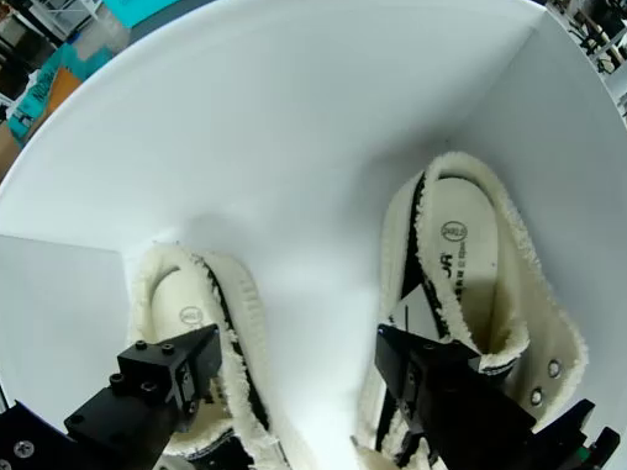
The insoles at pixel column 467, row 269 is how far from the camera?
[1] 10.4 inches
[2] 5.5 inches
2
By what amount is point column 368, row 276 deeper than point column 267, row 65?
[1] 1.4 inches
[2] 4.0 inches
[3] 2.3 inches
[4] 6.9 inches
2
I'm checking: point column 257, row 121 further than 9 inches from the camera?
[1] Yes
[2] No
2
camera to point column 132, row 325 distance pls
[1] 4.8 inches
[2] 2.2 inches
1
